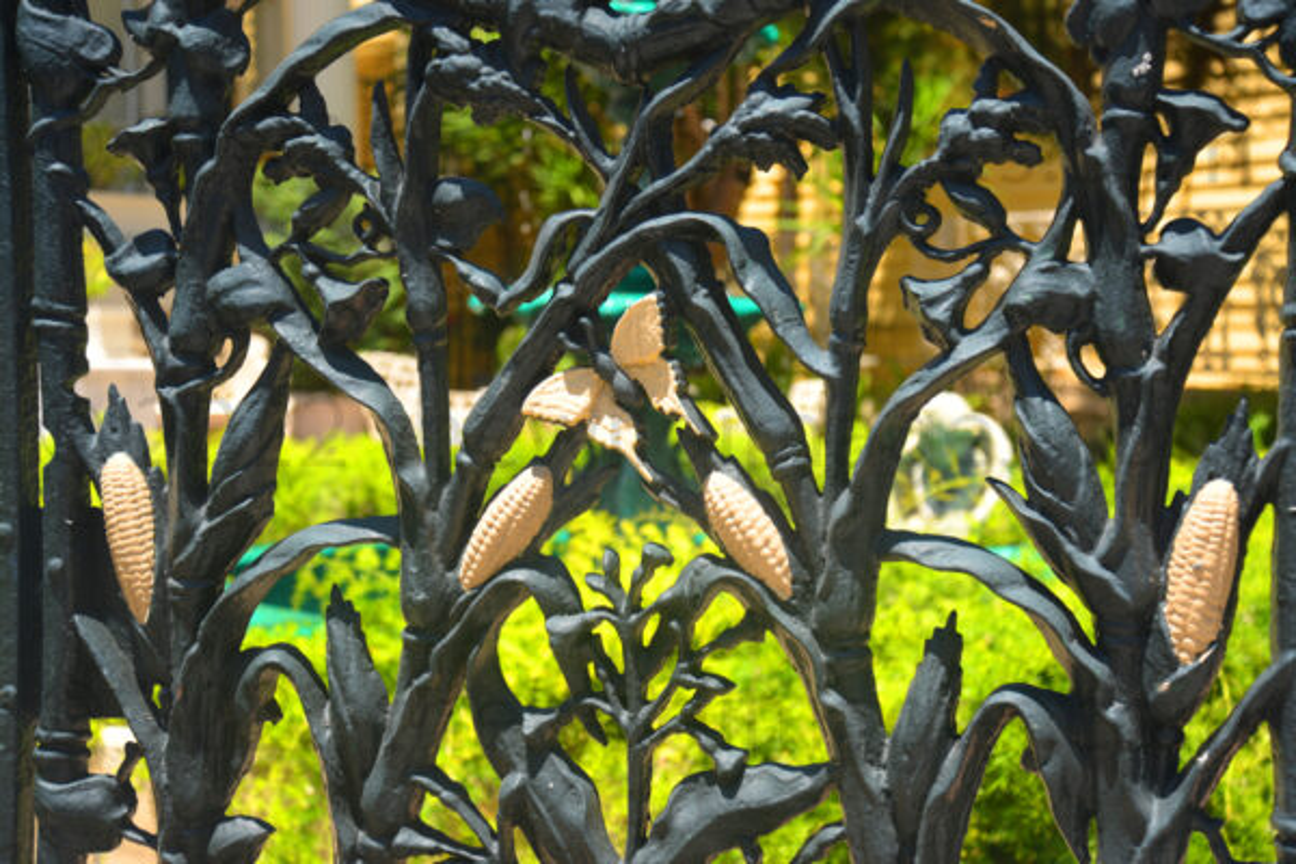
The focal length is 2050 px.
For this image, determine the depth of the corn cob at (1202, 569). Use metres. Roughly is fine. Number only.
1.44
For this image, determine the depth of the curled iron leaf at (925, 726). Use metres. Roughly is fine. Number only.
1.51
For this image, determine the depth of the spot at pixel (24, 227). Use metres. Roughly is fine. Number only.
1.80
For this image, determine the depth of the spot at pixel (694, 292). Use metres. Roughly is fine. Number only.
1.56
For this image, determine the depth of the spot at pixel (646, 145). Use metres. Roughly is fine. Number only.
1.57
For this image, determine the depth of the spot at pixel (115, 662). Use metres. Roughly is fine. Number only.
1.75
